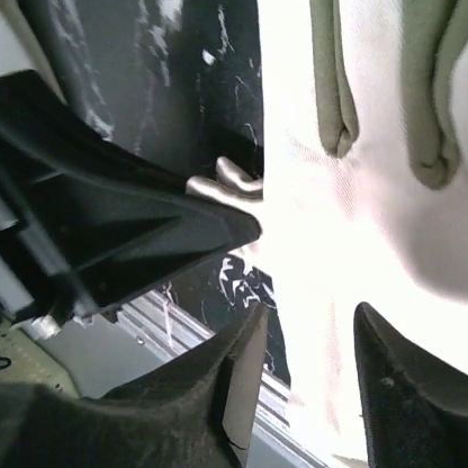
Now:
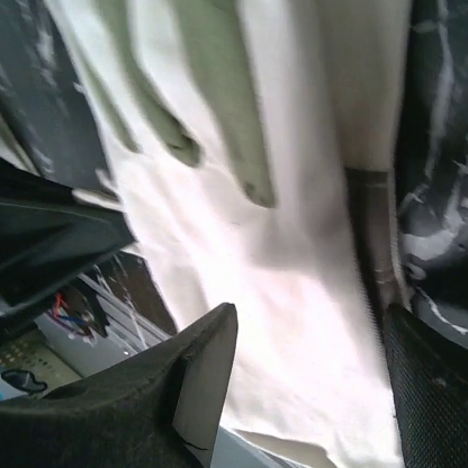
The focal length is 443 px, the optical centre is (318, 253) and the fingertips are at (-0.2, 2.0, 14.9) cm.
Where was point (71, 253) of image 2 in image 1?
[170, 251]
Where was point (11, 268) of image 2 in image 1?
[103, 262]
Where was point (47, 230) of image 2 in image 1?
[150, 221]
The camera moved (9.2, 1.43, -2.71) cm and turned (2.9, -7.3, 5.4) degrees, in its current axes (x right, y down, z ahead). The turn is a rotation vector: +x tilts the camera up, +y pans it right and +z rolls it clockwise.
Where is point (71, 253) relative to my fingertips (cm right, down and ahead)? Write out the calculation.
Match in image 1: (170, 251)
Lens distortion: small
Without the rotation = (170, 251) rotated by (-2.9, 7.3, -5.4) degrees = (232, 284)
Parallax in x = 232 − 71 = 161 px
Pixels from centre = 232 − 318 = -86 px
Depth = (focal length × move right − pixels from centre × move ahead) ÷ parallax = (443 × 9.2 − (-86) × (-2.71)) ÷ 161 = (4075.6 − 233.06) ÷ 161 = 3842.54 ÷ 161 = 23.9 cm
Right of the camera ≈ -13.5 cm
Down from the camera ≈ 0.0 cm
Offset = (right, down, depth) − fingertips = (-13.5, 0.0, 23.9) − (-0.2, 2.0, 14.9) = (-13.3, -2.0, 9.0) cm
Is that point where the fingertips would close? no
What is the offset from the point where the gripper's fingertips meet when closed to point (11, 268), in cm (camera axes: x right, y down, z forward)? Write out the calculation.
Match in image 1: (103, 262)
Lens distortion: small
Without the rotation = (103, 262) rotated by (-2.9, 7.3, -5.4) degrees = (171, 300)
Parallax in x = 171 − 11 = 160 px
Pixels from centre = 171 − 318 = -147 px
Depth = (focal length × move right − pixels from centre × move ahead) ÷ parallax = (443 × 9.2 − (-147) × (-2.71)) ÷ 160 = (4075.6 − 398.37) ÷ 160 = 3677.23 ÷ 160 = 23.0 cm
Right of the camera ≈ -16.1 cm
Down from the camera ≈ 0.8 cm
Offset = (right, down, depth) − fingertips = (-16.1, 0.8, 23.0) − (-0.2, 2.0, 14.9) = (-15.9, -1.2, 8.1) cm
Is that point where the fingertips would close? no
